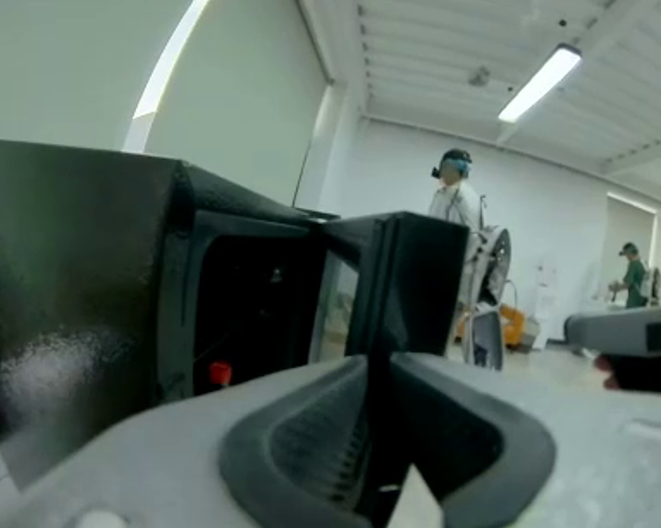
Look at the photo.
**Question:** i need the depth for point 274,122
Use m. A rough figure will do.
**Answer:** 1.61 metres

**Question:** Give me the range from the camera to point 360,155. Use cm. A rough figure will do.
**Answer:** 304 centimetres

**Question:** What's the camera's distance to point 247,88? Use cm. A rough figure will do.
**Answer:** 122 centimetres

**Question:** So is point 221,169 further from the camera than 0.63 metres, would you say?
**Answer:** Yes

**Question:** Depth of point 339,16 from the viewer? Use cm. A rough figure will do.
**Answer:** 142 centimetres

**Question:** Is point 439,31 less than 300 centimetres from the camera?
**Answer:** Yes

